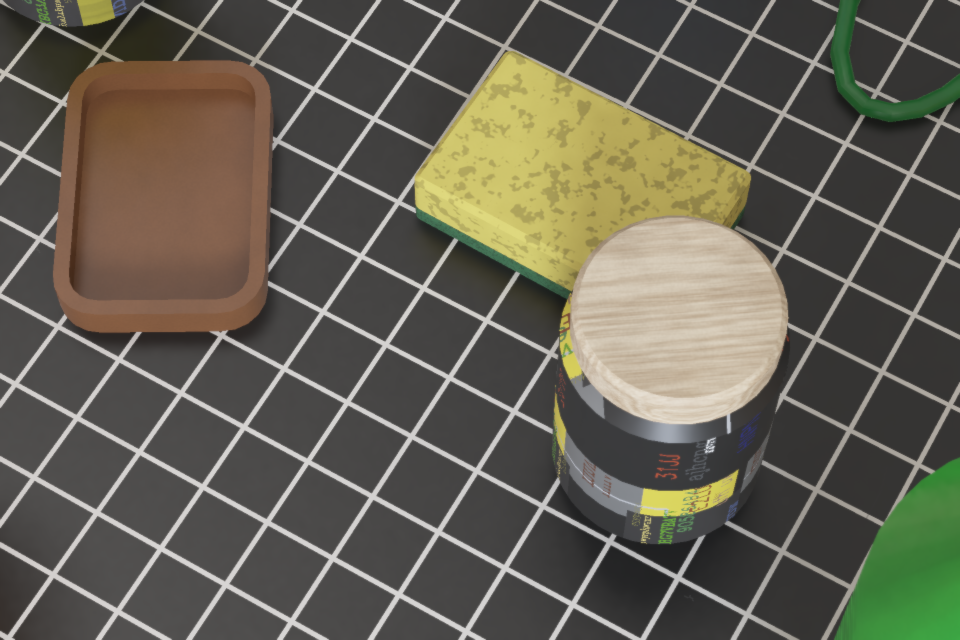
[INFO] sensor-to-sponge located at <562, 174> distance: 78.3cm
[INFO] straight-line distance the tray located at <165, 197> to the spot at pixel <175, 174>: 1.0cm
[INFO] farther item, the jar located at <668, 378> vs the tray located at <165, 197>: The tray
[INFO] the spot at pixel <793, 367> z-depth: 77.9cm
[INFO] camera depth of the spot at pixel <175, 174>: 80.9cm
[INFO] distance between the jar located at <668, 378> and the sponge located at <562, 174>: 13.8cm
